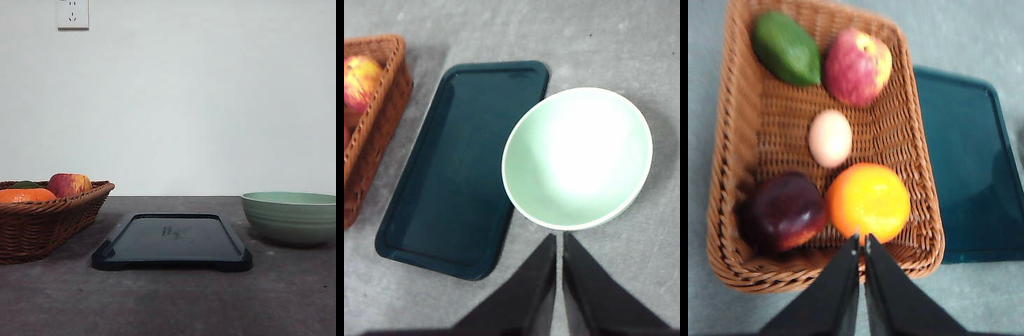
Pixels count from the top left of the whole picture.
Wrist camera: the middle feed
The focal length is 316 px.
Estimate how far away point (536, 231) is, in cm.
32.1
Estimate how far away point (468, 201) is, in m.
0.355
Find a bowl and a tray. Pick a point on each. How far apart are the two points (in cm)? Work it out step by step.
Bowl: at (577, 157), depth: about 34.1 cm
Tray: at (462, 164), depth: about 37.9 cm
Gap across the image: about 13.5 cm
Depth gap = 37.9 - 34.1 = 3.8 cm
Distance = sqrt(gap across the image^2 + depth gap^2) = sqrt(13.5^2 + 3.8^2) = 14.0 cm
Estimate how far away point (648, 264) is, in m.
0.273
